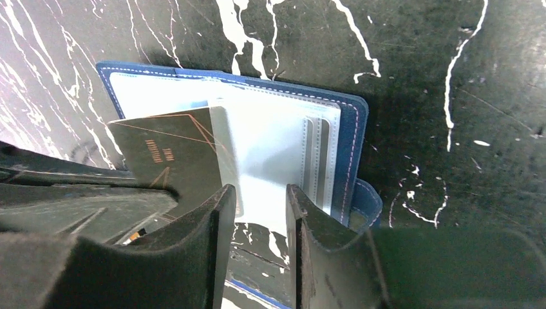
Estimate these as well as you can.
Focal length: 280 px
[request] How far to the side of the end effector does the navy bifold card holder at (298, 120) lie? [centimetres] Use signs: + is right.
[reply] +1.9
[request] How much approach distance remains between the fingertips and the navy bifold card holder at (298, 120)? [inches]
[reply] 0.4
